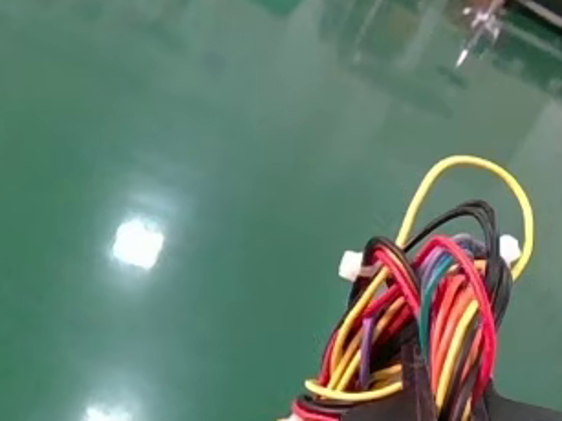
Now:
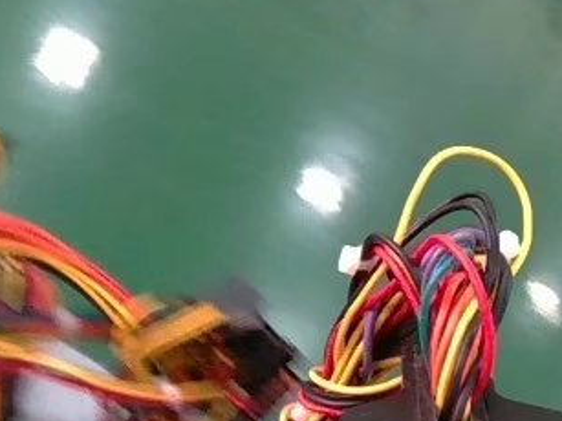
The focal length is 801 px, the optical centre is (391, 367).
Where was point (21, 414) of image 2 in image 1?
out of view
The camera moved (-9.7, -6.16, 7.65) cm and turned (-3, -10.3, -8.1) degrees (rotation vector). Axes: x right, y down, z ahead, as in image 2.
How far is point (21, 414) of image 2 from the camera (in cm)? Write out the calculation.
In image 1: out of view, so can't triangulate
Depth ≈ 27.1 cm
